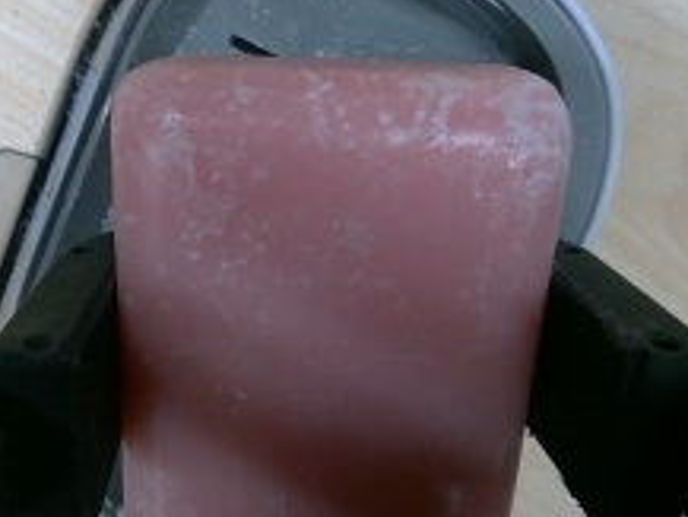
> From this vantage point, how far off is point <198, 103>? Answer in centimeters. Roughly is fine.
Approximately 6 cm.
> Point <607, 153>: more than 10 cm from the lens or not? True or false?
true
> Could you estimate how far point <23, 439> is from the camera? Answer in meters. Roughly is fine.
Estimated at 0.07 m.
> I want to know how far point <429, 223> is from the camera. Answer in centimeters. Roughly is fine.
It's roughly 7 cm from the lens.
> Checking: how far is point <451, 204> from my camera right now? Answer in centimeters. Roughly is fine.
Roughly 7 cm.
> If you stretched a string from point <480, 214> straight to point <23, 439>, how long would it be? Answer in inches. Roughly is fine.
Looks like 2 in.
